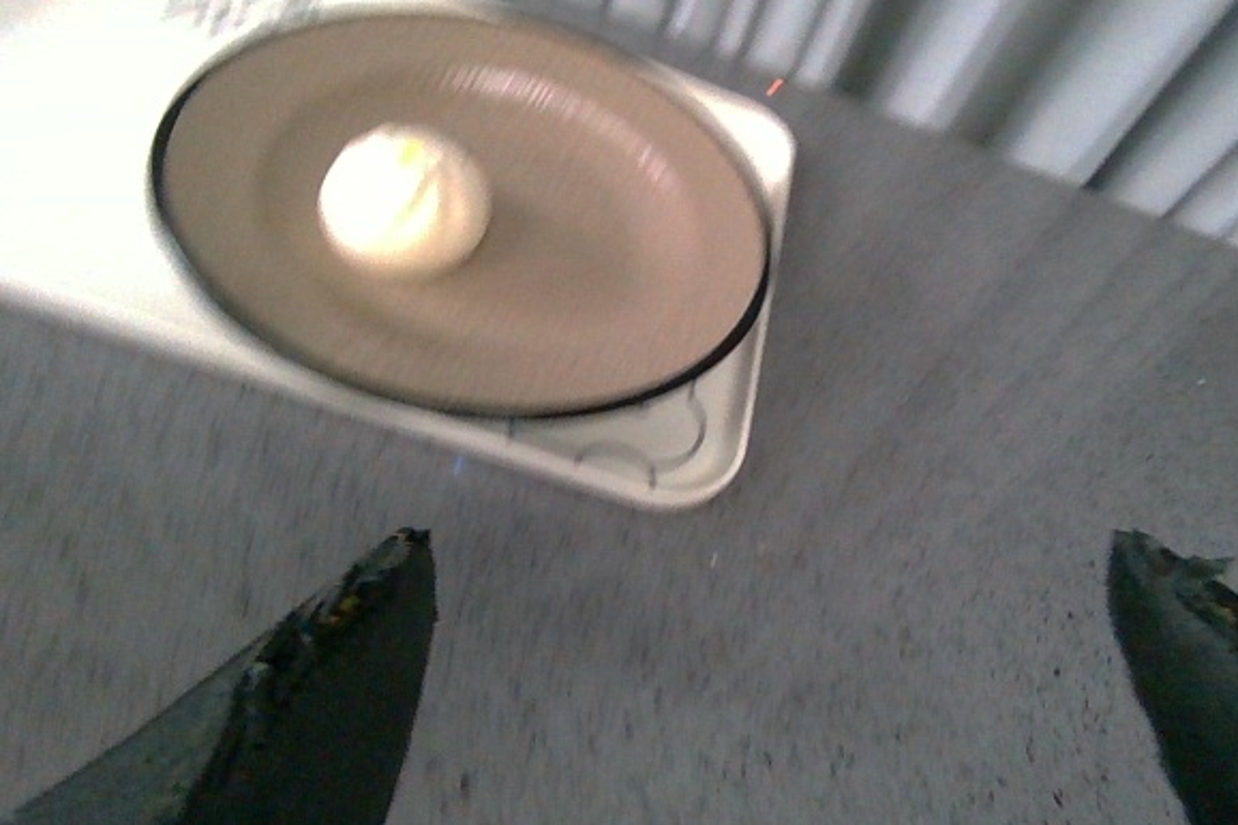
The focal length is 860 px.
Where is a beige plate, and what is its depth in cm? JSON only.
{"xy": [611, 283], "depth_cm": 34.1}
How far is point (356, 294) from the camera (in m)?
0.294
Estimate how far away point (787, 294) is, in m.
0.417
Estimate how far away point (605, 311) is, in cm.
32.8
